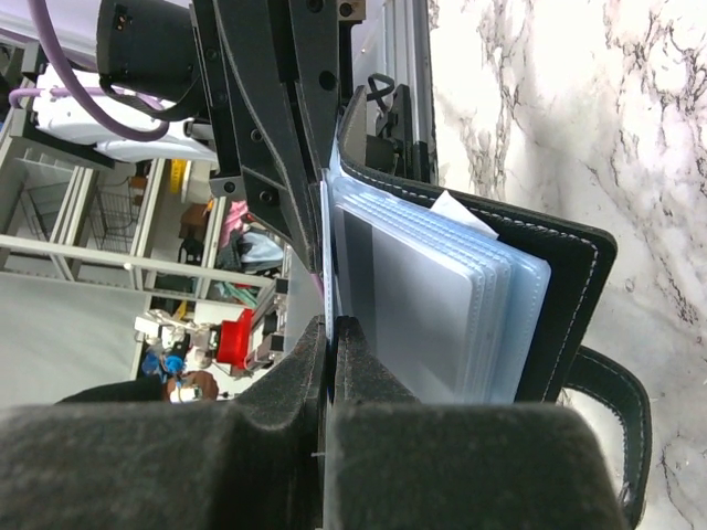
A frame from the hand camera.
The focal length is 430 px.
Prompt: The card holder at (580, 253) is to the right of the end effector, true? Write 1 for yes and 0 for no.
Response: 1

